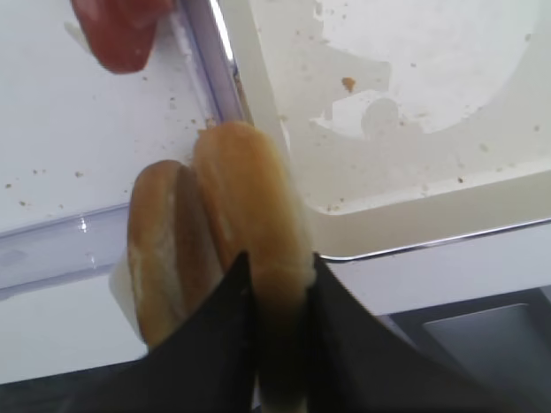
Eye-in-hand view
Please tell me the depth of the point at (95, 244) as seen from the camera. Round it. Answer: 22 centimetres.
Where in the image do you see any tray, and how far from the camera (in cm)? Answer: (417, 98), 18 centimetres
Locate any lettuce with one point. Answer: Lettuce not visible.
